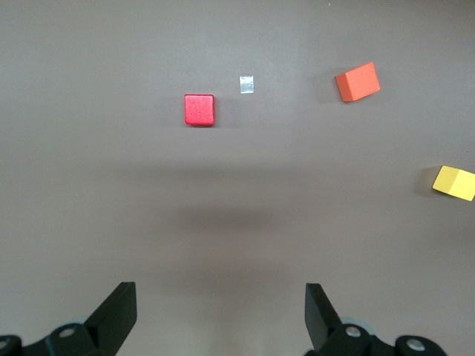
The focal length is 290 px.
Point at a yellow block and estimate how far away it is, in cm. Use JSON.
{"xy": [456, 182], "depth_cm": 52.5}
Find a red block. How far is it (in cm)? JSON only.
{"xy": [198, 104], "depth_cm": 48.6}
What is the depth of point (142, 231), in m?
0.578
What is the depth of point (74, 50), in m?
0.493
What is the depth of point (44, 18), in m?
0.480
